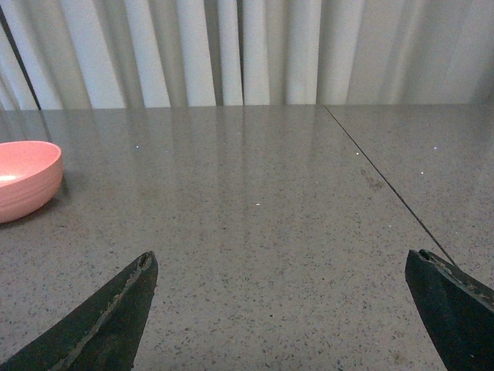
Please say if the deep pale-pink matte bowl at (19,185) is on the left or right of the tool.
Left, that's it.

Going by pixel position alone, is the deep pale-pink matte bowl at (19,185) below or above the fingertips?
In the photo, the deep pale-pink matte bowl at (19,185) is above the fingertips.

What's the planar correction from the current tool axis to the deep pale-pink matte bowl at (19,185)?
You'd move 9.2 in left and 3.1 in down.

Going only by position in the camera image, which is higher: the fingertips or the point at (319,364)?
In the camera image, the fingertips appear higher than the point at (319,364).

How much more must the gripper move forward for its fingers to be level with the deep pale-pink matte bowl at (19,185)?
7.3 in forward.

